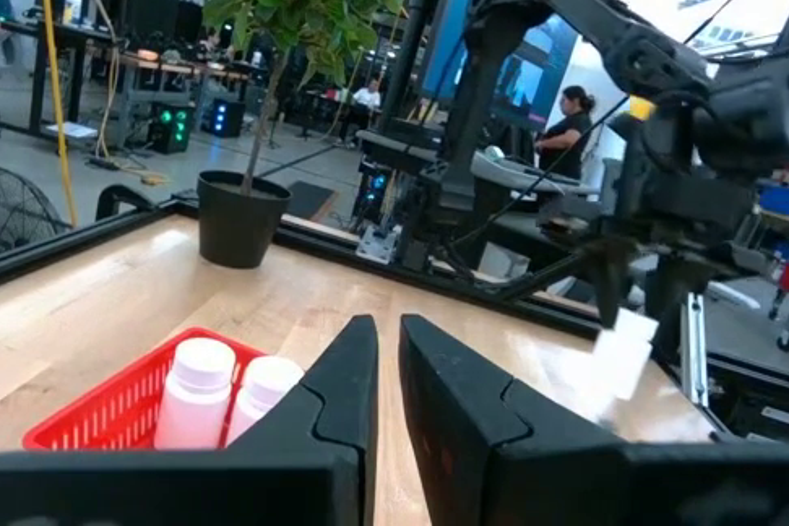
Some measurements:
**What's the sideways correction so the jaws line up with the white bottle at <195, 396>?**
Around 9.0 cm to the left.

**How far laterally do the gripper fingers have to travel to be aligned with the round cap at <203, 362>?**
Close to 8.7 cm to the left.

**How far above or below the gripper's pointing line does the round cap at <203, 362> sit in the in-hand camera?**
Move 11.6 cm down.

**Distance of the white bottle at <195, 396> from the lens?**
Around 29.6 cm.

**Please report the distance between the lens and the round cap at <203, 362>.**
Around 30.5 cm.

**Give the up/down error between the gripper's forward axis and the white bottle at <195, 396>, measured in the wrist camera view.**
I'd say 12.9 cm down.

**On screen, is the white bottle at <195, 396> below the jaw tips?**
Yes.

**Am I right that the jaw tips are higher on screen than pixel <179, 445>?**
Yes.

